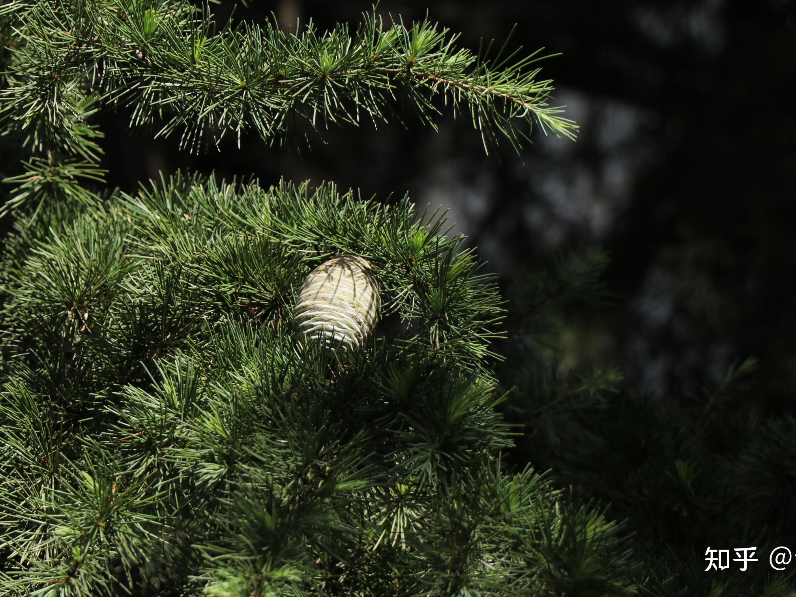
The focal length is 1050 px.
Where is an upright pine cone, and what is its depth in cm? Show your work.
Location: (339, 302)
Edges: (325, 343), (356, 256)
Size in the image = √((356 − 325)² + (343 − 256)²) = 92 px
Actual size ≈ 7.0 cm
Depth = focal length × actual size ÷ size in the image = 1050 × 7.0 ÷ 92 = 79.9 cm
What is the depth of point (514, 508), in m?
0.76
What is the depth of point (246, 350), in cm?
79.2
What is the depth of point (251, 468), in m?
0.72
